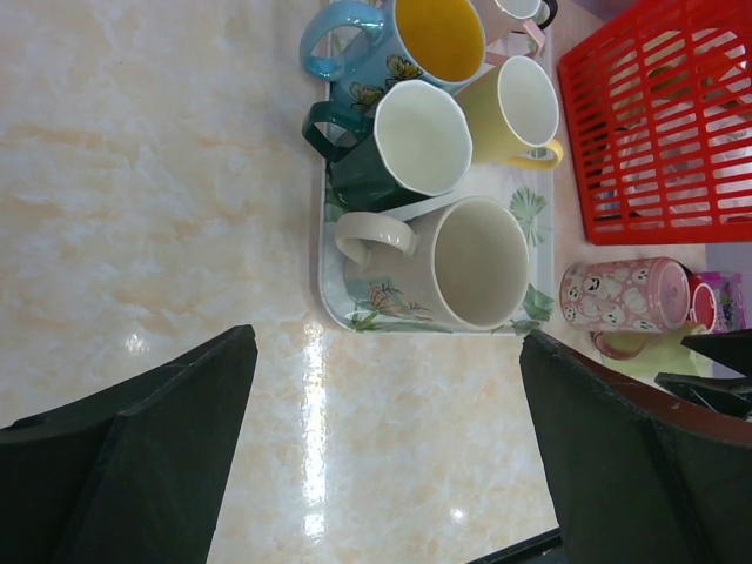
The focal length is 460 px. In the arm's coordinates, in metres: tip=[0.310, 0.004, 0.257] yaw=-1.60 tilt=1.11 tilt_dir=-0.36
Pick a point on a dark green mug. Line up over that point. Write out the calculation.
Dark green mug: at (405, 155)
Going straight down, the gripper lands at: (218, 346)
Gap right in the picture: about 0.109 m
Gap up in the picture: about 0.141 m
Picture right, in the arm's axes = (cos(yaw), sin(yaw)) = (cos(-1.60), sin(-1.60)) = (-0.029, -1.000)
Picture up, in the arm's axes = (-sin(yaw), cos(yaw)) = (1.000, -0.029)
Move = gap right * picture right + gap up * picture up = 0.109 * (-0.029, -1.000) + 0.141 * (1.000, -0.029) = (0.138, -0.113) m
Target = tip + move = (0.310, 0.004) + (0.138, -0.113) = (0.448, -0.109) m
Length of the move = sqrt(0.138^2 + (-0.113)^2) = 0.178 m
Lined up to begin with (within 0.02 m)? 0.178 >= 0.02, so no
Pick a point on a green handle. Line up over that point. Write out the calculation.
Green handle: at (324, 112)
Going straight down, the gripper lands at: (218, 346)
Gap right in the picture: about 0.040 m
Gap up in the picture: about 0.154 m
Picture right, in the arm's axes = (cos(yaw), sin(yaw)) = (cos(-1.60), sin(-1.60)) = (-0.029, -1.000)
Picture up, in the arm's axes = (-sin(yaw), cos(yaw)) = (1.000, -0.029)
Move = gap right * picture right + gap up * picture up = 0.040 * (-0.029, -1.000) + 0.154 * (1.000, -0.029) = (0.153, -0.044) m
Target = tip + move = (0.310, 0.004) + (0.153, -0.044) = (0.463, -0.040) m
Length of the move = sqrt(0.153^2 + (-0.044)^2) = 0.159 m
Lined up to begin with (within 0.02 m)? 0.159 >= 0.02, so no
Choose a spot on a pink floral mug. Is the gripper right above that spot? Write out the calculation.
Pink floral mug: at (638, 296)
Going straight down, the gripper lands at: (218, 346)
Gap right in the picture: about 0.422 m
Gap up in the picture: about 0.052 m
Picture right, in the arm's axes = (cos(yaw), sin(yaw)) = (cos(-1.60), sin(-1.60)) = (-0.029, -1.000)
Picture up, in the arm's axes = (-sin(yaw), cos(yaw)) = (1.000, -0.029)
Move = gap right * picture right + gap up * picture up = 0.422 * (-0.029, -1.000) + 0.052 * (1.000, -0.029) = (0.040, -0.424) m
Target = tip + move = (0.310, 0.004) + (0.040, -0.424) = (0.350, -0.420) m
Length of the move = sqrt(0.040^2 + (-0.424)^2) = 0.426 m
Lined up (within 0.02 m)? 0.426 >= 0.02, so no
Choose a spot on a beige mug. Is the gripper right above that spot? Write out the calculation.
Beige mug: at (450, 270)
Going straight down, the gripper lands at: (218, 346)
Gap right in the picture: about 0.175 m
Gap up in the picture: about 0.064 m
Picture right, in the arm's axes = (cos(yaw), sin(yaw)) = (cos(-1.60), sin(-1.60)) = (-0.029, -1.000)
Picture up, in the arm's axes = (-sin(yaw), cos(yaw)) = (1.000, -0.029)
Move = gap right * picture right + gap up * picture up = 0.175 * (-0.029, -1.000) + 0.064 * (1.000, -0.029) = (0.059, -0.177) m
Target = tip + move = (0.310, 0.004) + (0.059, -0.177) = (0.369, -0.173) m
Length of the move = sqrt(0.059^2 + (-0.177)^2) = 0.187 m
Lined up (within 0.02 m)? 0.187 >= 0.02, so no
